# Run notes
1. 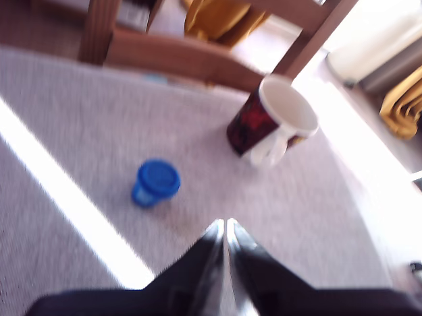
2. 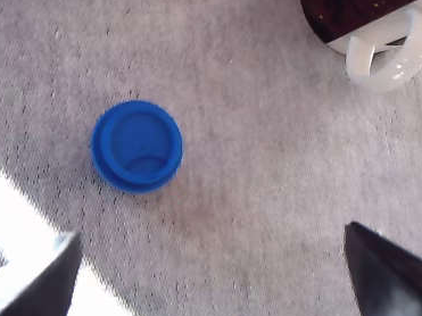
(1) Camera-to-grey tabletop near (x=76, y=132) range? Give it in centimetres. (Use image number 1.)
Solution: 27.5
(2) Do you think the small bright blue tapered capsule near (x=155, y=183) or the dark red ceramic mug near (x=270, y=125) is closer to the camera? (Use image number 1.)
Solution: small bright blue tapered capsule
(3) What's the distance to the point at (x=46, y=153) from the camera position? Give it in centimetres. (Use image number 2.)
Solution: 22.7
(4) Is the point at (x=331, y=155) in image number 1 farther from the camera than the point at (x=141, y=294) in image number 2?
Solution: Yep
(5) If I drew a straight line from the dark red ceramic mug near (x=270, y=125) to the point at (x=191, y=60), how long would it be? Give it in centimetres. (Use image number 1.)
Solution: 18.7
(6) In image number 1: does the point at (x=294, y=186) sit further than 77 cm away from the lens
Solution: Nope
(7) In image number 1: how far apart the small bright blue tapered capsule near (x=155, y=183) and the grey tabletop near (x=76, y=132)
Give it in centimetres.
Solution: 9.4
